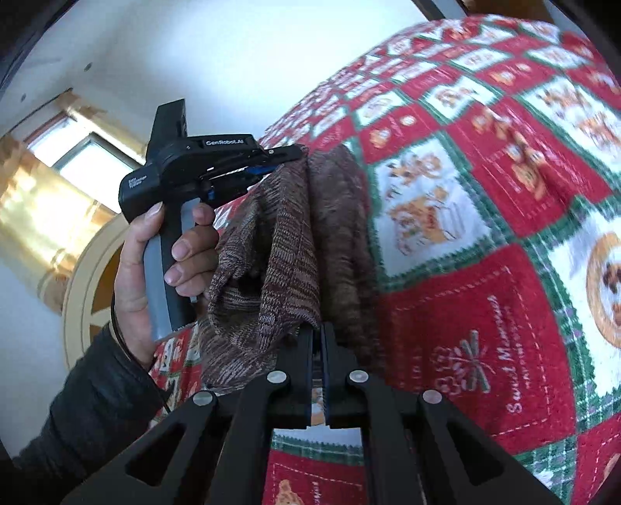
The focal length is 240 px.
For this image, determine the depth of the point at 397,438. around 1.9 inches
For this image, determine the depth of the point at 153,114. around 61.4 inches
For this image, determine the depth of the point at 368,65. around 20.0 inches
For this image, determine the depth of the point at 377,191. around 7.7 inches
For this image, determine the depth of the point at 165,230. around 6.0 inches
